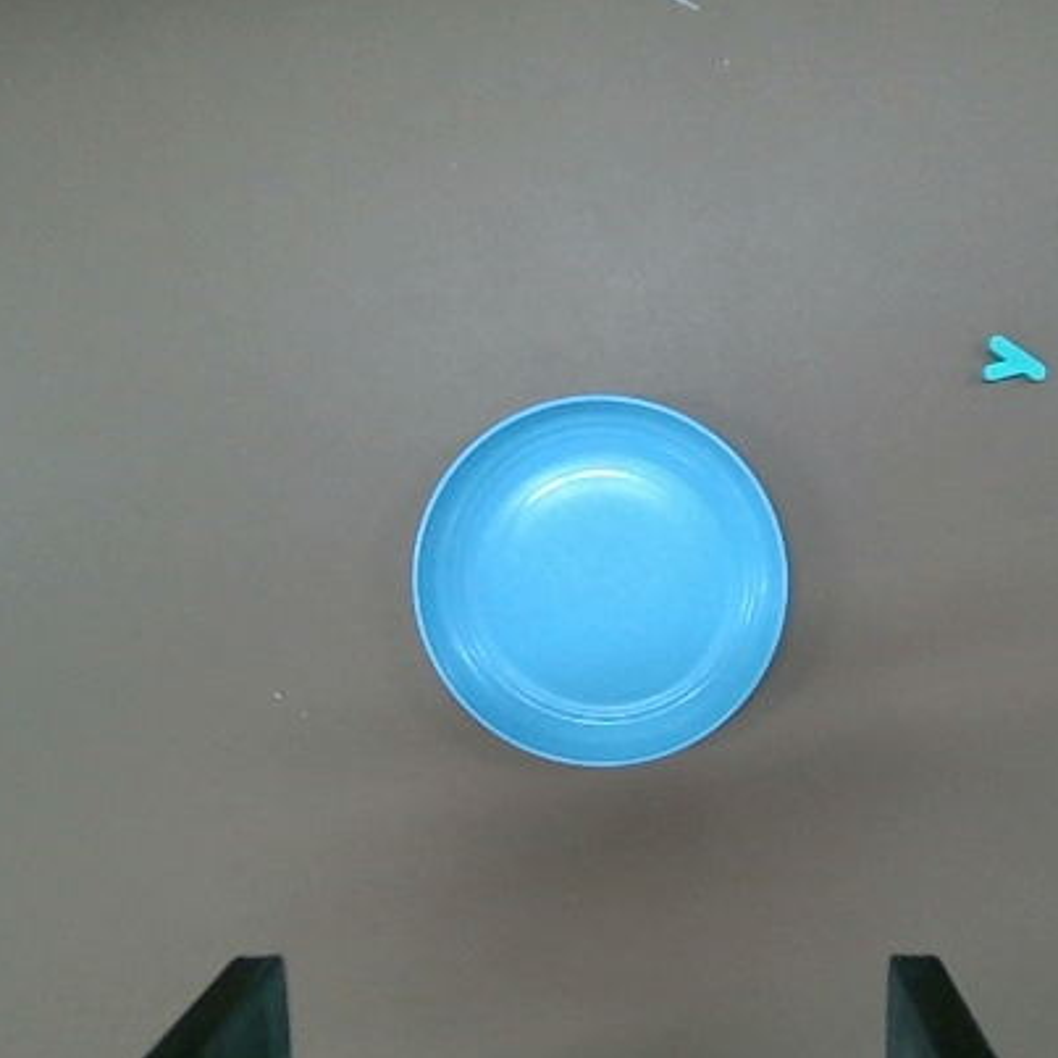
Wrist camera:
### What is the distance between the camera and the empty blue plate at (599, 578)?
55.2 centimeters.

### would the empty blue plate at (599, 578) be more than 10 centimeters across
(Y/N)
Y.

